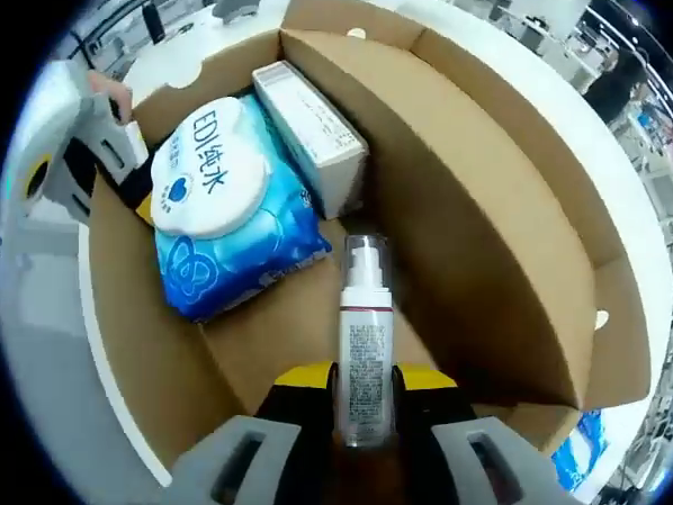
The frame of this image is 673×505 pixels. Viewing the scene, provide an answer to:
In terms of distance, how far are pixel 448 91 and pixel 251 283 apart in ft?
0.61

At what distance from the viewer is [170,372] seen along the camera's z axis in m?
0.09

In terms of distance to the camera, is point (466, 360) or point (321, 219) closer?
point (466, 360)

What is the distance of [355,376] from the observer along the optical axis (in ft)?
0.30

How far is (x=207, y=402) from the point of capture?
101 millimetres

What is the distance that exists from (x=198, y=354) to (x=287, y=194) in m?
0.12

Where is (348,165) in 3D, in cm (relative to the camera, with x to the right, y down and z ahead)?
(0.5, -4.1, 10.8)

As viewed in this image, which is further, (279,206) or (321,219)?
(321,219)

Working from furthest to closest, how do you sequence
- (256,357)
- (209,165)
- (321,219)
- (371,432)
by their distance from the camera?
(321,219) > (256,357) > (209,165) > (371,432)

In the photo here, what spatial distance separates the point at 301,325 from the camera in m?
0.14

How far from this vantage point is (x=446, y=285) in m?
0.11

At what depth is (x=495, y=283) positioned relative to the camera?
0.07 meters

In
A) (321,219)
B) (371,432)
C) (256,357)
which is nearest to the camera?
(371,432)

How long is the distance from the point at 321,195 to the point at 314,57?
0.08 meters

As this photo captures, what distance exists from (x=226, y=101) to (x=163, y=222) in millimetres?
91

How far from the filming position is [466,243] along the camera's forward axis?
79 mm

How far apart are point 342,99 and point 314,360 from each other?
14.8 centimetres

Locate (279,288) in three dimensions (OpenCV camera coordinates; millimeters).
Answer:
(-37, 23, 148)

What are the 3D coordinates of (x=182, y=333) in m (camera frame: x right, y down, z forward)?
(-0.099, 0.050, 0.122)

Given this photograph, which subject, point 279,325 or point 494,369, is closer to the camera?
point 494,369

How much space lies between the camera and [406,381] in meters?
0.08

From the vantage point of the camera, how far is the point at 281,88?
0.390 feet

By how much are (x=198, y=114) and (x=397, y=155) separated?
140mm
